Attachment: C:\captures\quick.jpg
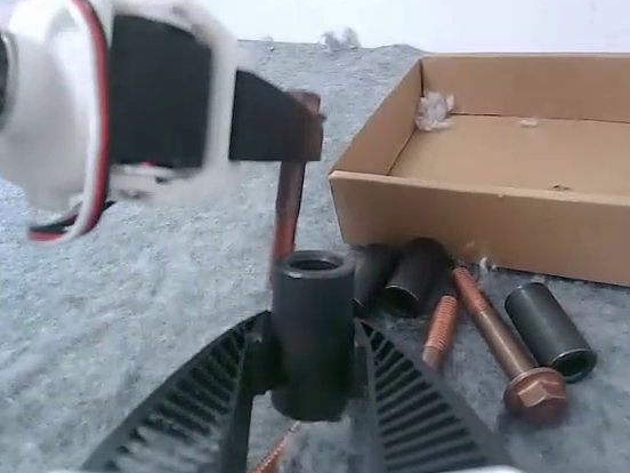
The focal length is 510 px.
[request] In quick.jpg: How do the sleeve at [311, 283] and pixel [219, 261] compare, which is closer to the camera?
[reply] Closer: the sleeve at [311, 283]
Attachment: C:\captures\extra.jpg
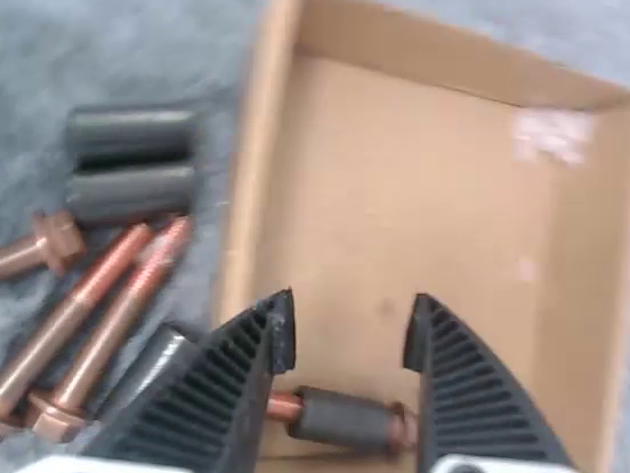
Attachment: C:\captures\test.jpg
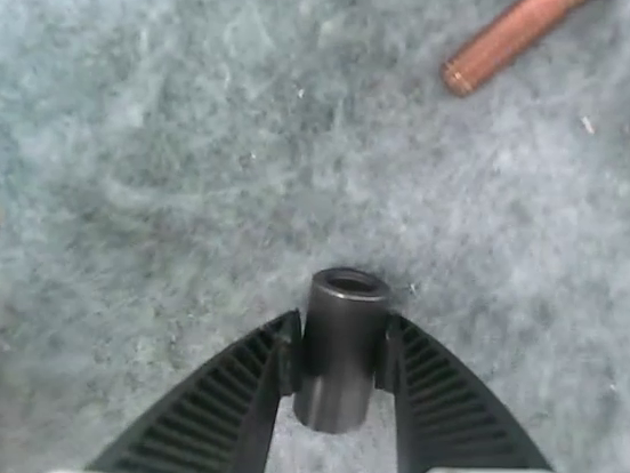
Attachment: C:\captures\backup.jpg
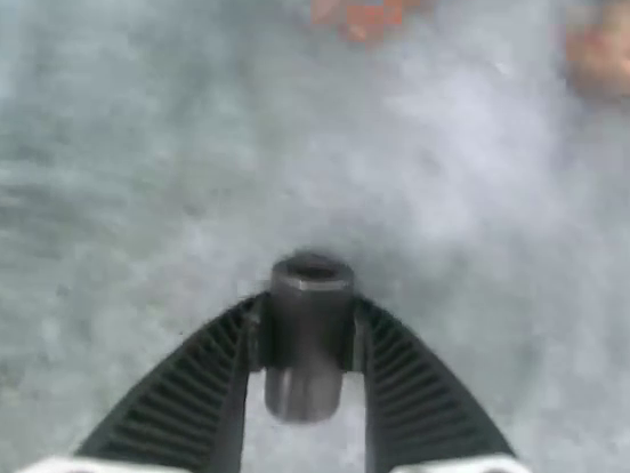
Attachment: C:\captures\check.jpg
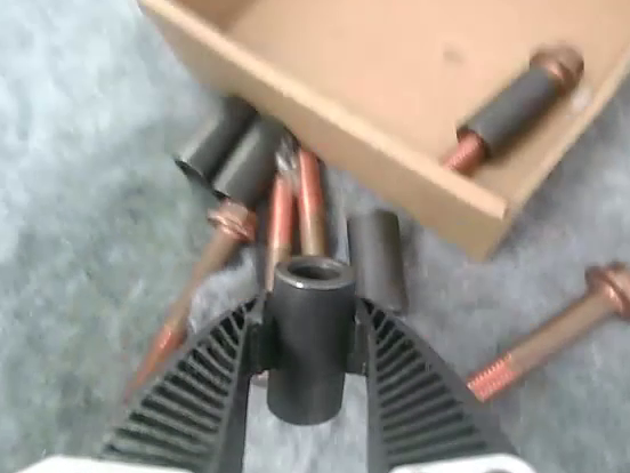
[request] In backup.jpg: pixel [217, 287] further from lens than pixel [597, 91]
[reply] Yes
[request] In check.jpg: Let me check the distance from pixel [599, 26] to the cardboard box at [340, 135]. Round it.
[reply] Close to 13 centimeters.
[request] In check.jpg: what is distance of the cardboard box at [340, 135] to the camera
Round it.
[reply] Close to 16 centimeters.
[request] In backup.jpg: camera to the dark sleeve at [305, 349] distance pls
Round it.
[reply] The camera is 11 centimeters from the dark sleeve at [305, 349].
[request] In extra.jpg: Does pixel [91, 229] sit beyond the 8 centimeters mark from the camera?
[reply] Yes
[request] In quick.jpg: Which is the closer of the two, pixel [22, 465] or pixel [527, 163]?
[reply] That's pixel [22, 465].
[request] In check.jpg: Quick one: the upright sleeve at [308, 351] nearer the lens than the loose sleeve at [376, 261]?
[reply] Yes
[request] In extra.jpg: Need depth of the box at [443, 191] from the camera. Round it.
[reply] Roughly 22 centimeters.
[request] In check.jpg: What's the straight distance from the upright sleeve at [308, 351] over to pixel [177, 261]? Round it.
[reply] About 10 centimeters, straight-line.
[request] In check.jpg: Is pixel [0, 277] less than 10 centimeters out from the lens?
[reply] No
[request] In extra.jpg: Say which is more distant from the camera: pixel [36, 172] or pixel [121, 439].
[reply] Pixel [36, 172], I'd say.
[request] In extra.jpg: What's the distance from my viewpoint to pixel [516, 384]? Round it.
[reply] 9 centimeters, roughly.
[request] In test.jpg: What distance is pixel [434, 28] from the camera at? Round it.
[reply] 11 centimeters from the camera.
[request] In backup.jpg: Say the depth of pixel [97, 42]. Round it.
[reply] It's 11 centimeters away.
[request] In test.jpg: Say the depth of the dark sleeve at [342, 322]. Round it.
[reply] I'd estimate 11 centimeters.
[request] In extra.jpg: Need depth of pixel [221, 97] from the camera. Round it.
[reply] Looks like 19 centimeters.
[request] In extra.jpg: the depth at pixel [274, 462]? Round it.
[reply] 19 centimeters from the camera.
